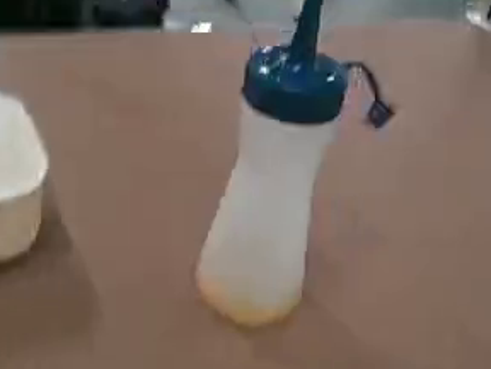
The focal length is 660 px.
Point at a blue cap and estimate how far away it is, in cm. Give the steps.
Location: (295, 84)
Opposite edges: (281, 44), (343, 100)
Size in pixels = sqrt((343 - 281)**2 + (100 - 44)**2) = 84 px
True size ~ 4.4 cm
Distance = focal length * true size / size in pixels = 660 * 4.4 / 84 = 34.6 cm
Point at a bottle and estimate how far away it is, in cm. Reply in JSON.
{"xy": [249, 274], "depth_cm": 39.6}
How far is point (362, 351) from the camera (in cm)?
40.5
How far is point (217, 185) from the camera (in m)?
0.513
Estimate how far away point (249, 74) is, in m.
0.329
